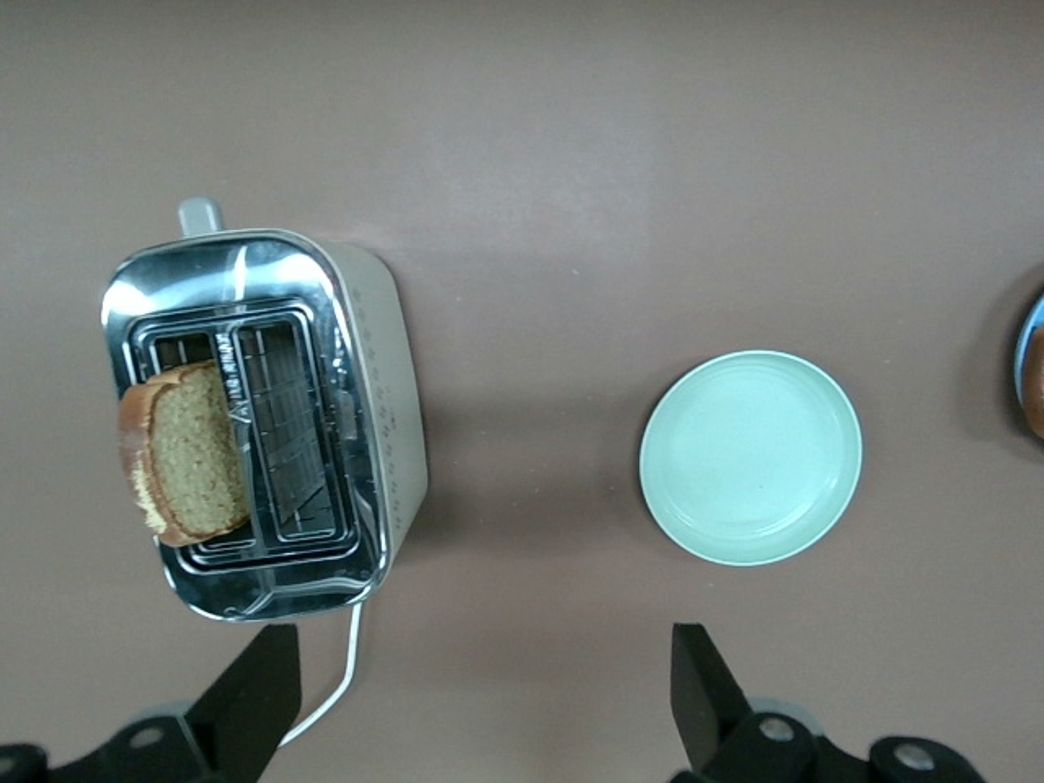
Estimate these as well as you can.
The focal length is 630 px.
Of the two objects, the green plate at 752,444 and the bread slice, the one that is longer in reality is the green plate.
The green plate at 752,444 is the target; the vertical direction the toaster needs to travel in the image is down.
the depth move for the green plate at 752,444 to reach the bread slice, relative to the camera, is closer
